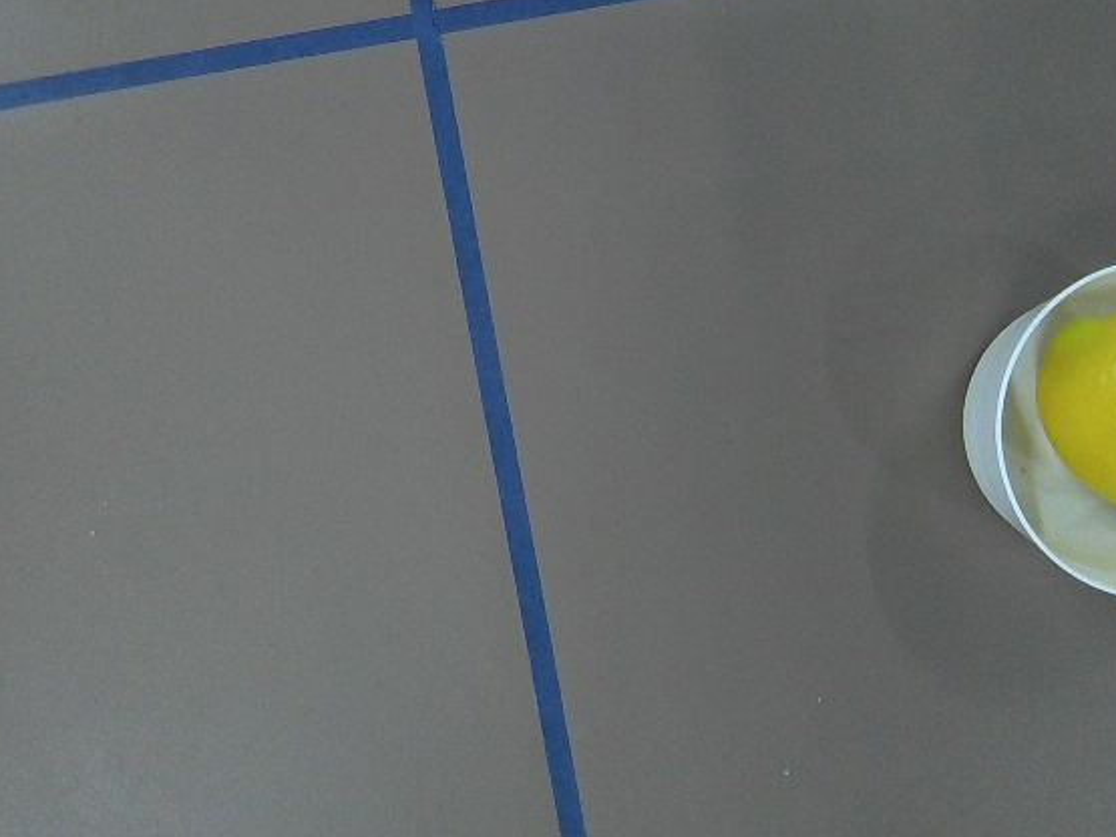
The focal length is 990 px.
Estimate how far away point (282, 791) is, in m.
0.370
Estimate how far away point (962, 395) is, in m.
0.384
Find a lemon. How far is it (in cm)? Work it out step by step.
Location: (1088, 379)
Edges: (1088, 318), (1088, 485)
Apparent size = 485 − 318 = 167 px
True size ≈ 6.2 cm
Depth = focal length × true size ÷ apparent size = 990 × 6.2 ÷ 167 = 36.8 cm
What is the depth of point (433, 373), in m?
0.375
